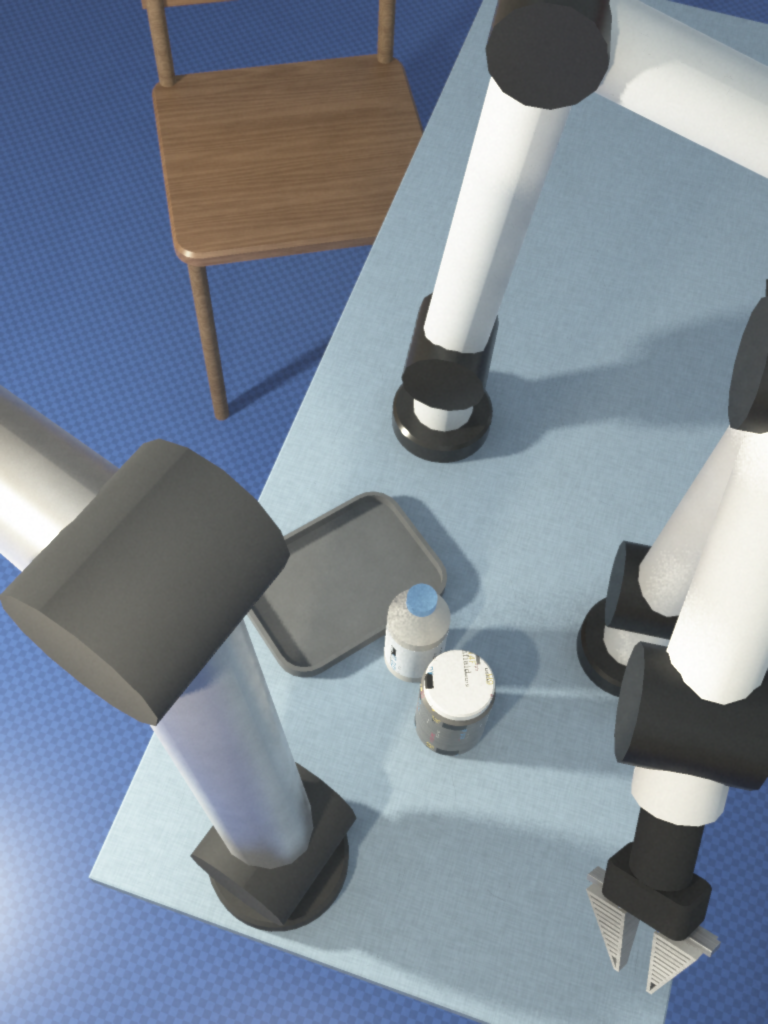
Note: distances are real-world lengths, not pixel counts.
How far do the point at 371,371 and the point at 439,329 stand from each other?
9.71 inches

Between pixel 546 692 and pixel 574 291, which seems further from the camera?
pixel 574 291

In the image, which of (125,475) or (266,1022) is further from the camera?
(266,1022)

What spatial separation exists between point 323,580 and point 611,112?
88.1cm

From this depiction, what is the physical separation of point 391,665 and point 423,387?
30.7 centimetres

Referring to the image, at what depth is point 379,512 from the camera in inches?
50.33

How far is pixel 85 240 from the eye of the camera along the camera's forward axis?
229.1 centimetres

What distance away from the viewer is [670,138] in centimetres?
160.5

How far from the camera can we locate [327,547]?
4.113 ft

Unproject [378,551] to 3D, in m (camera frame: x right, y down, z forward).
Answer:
(-0.006, 0.045, 1.253)

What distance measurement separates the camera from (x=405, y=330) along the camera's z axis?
4.641 ft

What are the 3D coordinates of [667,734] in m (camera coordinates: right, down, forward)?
(0.190, 0.149, 0.731)

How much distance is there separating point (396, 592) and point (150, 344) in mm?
1133

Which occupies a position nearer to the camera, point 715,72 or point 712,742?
point 712,742

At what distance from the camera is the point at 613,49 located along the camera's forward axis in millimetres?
815

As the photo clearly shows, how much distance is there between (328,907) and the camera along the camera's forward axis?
1054 millimetres

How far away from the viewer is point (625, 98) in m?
0.843
